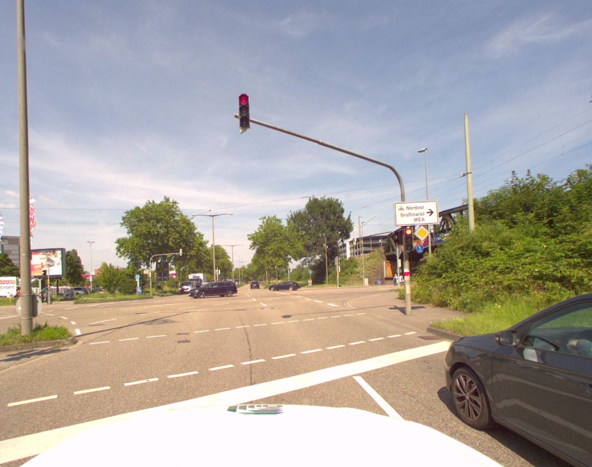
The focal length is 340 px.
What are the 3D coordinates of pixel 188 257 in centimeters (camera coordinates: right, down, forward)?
(-1972, 416, 5901)

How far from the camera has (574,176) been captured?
20.0 meters

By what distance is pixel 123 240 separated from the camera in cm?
4331

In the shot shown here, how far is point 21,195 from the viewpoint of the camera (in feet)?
24.0

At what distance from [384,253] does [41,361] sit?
59.8 m

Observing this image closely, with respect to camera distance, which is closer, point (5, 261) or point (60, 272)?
point (60, 272)

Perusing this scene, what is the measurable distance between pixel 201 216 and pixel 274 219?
19.2 meters

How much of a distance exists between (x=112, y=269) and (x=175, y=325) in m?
45.2

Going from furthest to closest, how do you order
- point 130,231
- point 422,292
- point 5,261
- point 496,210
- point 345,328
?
point 5,261, point 130,231, point 496,210, point 422,292, point 345,328

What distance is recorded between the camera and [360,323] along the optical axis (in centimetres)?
1082

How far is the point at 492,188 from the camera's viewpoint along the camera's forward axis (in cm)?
2528

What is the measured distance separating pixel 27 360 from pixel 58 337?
1576mm

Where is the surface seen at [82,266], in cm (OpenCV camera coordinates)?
(-3380, 492, 4920)

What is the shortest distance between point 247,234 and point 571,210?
155ft

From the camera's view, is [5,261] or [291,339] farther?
[5,261]

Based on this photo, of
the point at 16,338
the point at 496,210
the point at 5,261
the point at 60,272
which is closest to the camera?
the point at 16,338

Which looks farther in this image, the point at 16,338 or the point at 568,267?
the point at 568,267

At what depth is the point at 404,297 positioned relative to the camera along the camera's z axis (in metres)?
19.6

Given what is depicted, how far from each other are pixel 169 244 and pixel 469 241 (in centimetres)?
3759

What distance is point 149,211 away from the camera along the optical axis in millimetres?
43097

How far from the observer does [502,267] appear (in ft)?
42.5

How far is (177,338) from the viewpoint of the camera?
813 centimetres

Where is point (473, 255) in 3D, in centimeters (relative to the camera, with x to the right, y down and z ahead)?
(801, 109, 1694)
